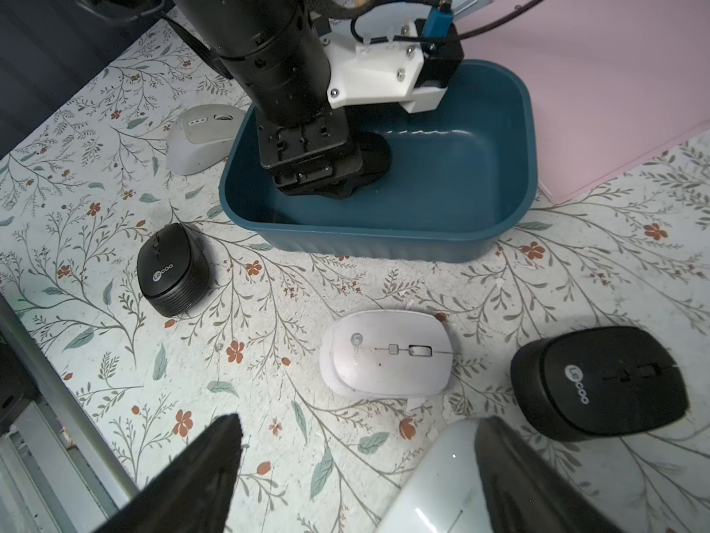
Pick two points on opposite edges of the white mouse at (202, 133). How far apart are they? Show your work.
Actual size ≈ 8.6 cm
Edge pixels: (184, 175), (216, 104)
Size in the image = sqrt((216 - 184)^2 + (175 - 104)^2) = 78 px
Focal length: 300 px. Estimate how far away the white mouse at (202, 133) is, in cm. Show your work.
Depth = focal length * actual size / size in the image = 300 * 8.6 / 78 = 33.1 cm
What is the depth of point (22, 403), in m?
0.273
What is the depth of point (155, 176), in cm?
37.0
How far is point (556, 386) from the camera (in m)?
0.181
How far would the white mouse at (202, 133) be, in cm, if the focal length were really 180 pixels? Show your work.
Depth = focal length * actual size / size in the image = 180 * 8.6 / 78 = 19.8 cm
